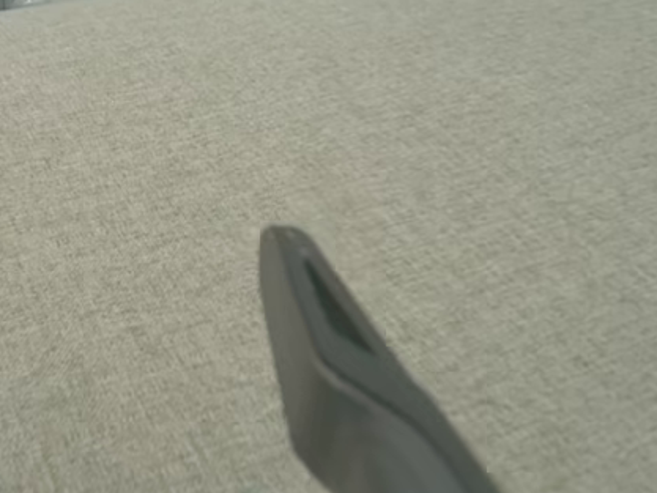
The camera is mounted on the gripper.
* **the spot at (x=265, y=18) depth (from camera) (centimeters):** 30.8
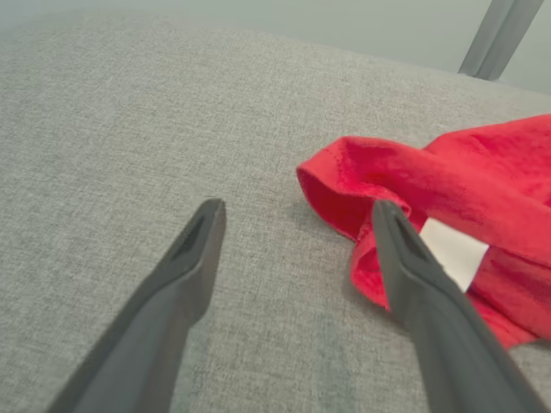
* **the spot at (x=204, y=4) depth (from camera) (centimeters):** 60.3
